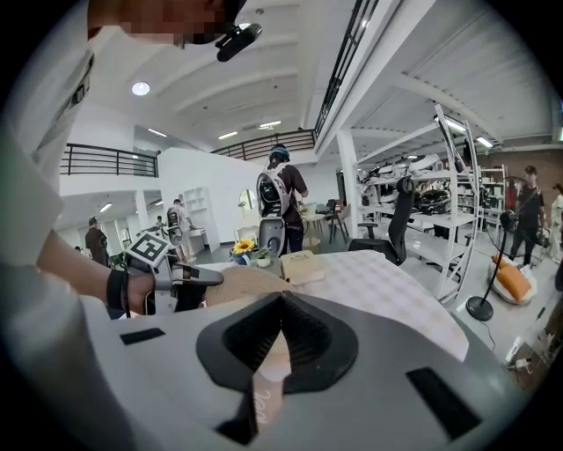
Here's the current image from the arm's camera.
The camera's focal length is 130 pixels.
Estimate the distance from the camera to point <218, 241>. Answer in metres. Leave out the unit. 3.88
How far is point <383, 266> to the backpack seen at <280, 198>? Answer in metres. Leave out the unit. 0.95
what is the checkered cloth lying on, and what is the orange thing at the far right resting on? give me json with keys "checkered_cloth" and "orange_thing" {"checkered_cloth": "on the table", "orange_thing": "on a white cushion-like object on the floor"}
depth of the backpack seen at <280, 198>
Answer in metres. Leave out the unit. 1.20
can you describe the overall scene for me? it's a big, bright indoor workspace with white walls, a high ceiling and an upper level with dark railings, seen through a fisheye lens. a gripper is in the foreground near a table, with someone leaning in on the left. several other people are standing around in the background, and there are shelves full of stuff on the right.
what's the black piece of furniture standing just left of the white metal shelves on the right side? a black office chair
